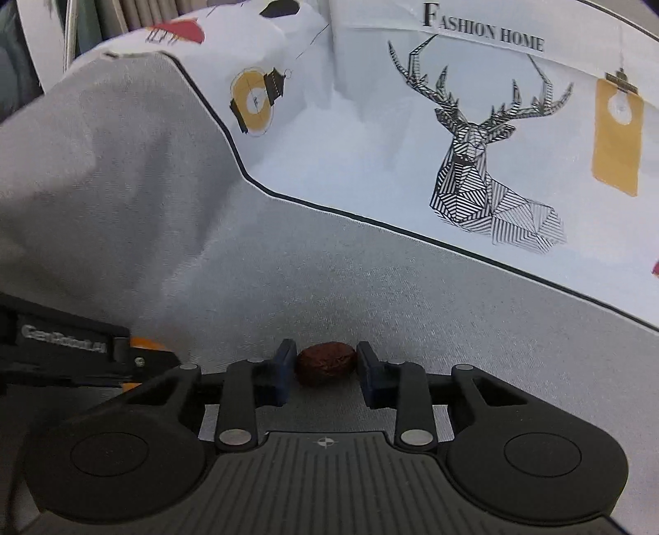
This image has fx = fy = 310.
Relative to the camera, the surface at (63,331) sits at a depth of 2.7 inches.
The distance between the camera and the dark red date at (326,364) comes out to 5.8 inches.
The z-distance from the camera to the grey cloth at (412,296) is 7.7 inches.
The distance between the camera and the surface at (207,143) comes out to 8.2 inches.
